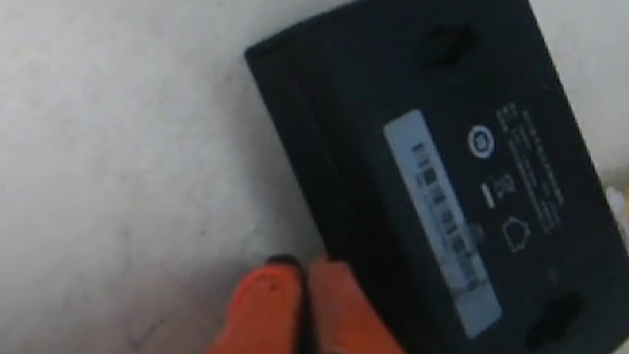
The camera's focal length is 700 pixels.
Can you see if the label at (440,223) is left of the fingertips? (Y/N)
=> N
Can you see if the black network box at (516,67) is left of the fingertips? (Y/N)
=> N
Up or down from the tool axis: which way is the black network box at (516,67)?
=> up
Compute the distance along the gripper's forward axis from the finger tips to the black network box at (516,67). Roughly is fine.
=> 0.02 meters
